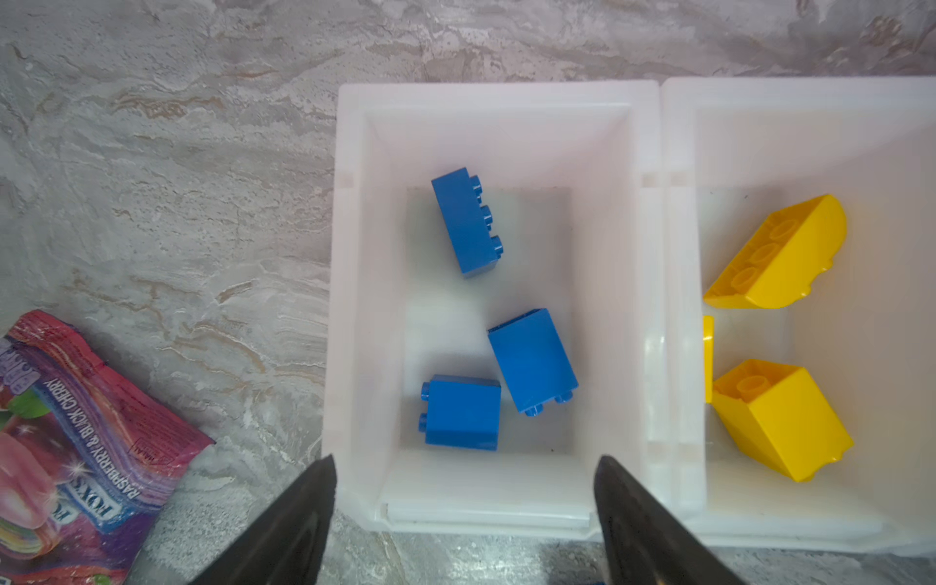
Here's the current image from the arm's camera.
the yellow lego at [768, 277] width: 0.04 m
gripper opening for the blue lego at [537, 372]: 0.03 m
the yellow lego at [768, 277] distance to camera: 0.16 m
the small blue brick at [459, 421] depth value: 0.17 m
the small blue brick at [459, 421] est. width: 0.04 m
